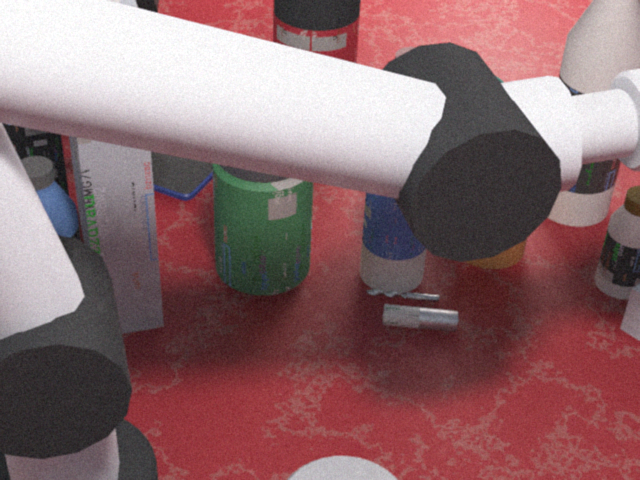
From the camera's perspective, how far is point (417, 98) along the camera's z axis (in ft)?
2.12

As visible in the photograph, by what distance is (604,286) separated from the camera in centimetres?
100.2

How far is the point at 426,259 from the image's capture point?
1.03 metres

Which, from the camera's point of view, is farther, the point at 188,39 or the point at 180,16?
the point at 180,16

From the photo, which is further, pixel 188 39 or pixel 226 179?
pixel 226 179

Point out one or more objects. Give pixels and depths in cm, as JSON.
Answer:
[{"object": "battery", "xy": [420, 318], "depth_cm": 94.6}]

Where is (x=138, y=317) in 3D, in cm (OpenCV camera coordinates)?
(-15.7, 6.7, 93.2)

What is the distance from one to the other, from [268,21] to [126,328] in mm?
594

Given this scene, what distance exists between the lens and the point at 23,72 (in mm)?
536

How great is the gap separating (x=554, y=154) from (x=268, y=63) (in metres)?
0.18

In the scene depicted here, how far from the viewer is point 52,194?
878 millimetres

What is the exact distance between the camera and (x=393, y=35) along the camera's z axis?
1.38 m

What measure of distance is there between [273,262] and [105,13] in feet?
1.39

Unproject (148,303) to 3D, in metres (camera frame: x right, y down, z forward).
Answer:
(-0.147, 0.054, 0.925)

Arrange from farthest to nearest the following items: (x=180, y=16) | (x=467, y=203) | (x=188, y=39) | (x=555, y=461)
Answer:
(x=180, y=16) > (x=555, y=461) > (x=467, y=203) > (x=188, y=39)

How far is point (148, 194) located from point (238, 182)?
8.6cm

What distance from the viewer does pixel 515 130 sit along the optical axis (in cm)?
62.9

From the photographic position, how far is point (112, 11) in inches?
22.24
